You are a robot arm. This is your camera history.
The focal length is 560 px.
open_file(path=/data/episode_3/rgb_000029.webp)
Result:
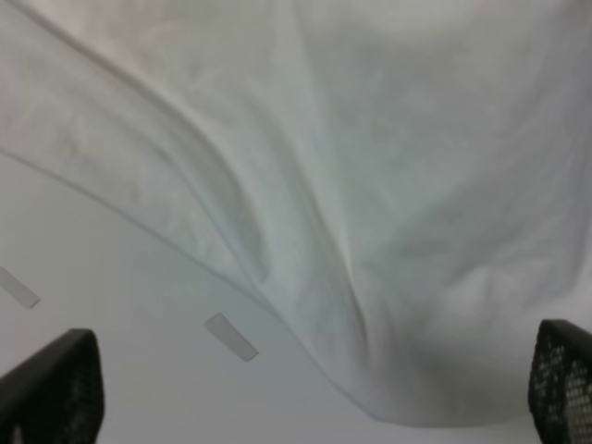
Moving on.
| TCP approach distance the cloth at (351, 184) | 0.13 m |
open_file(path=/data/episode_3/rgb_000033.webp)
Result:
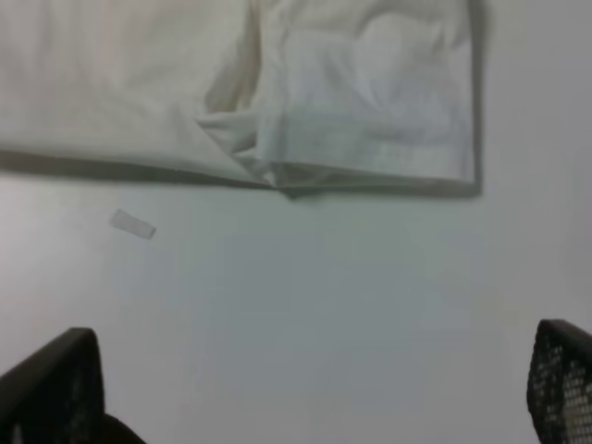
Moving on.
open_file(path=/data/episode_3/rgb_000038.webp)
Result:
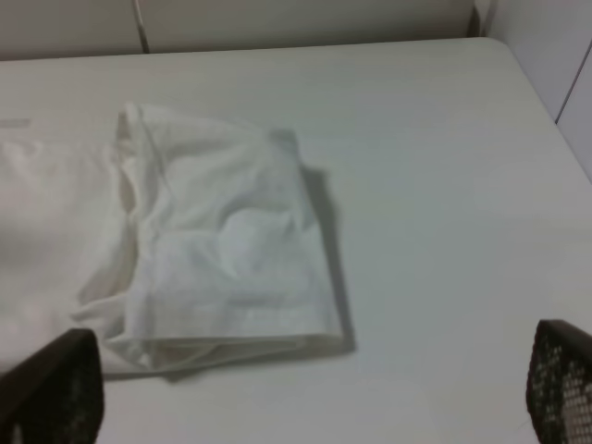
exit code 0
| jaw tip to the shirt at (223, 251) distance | 0.32 m |
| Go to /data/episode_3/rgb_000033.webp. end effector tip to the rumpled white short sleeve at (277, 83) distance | 0.27 m |
